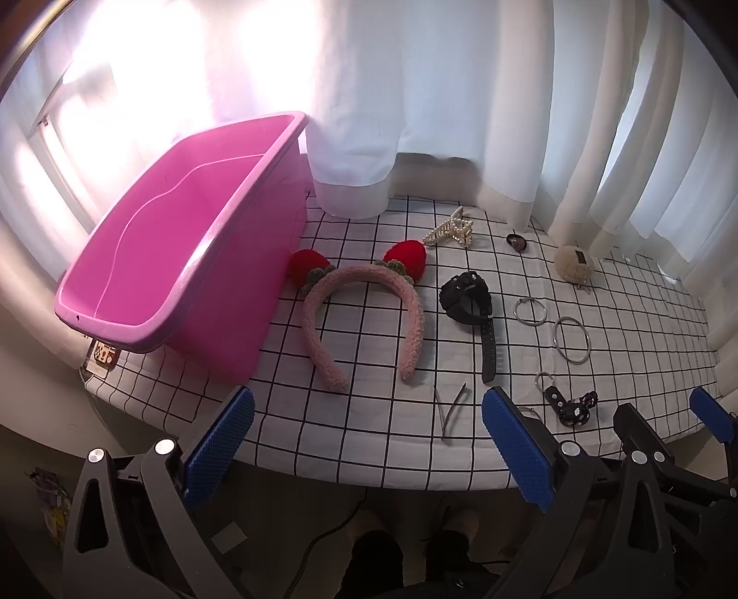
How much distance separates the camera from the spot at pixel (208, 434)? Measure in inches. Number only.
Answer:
2.9
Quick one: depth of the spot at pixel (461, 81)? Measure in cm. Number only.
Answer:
29.8
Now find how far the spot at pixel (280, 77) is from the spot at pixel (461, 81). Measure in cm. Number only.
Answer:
27.2
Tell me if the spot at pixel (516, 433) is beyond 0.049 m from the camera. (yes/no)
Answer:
Yes
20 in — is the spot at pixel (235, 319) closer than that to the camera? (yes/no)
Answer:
Yes
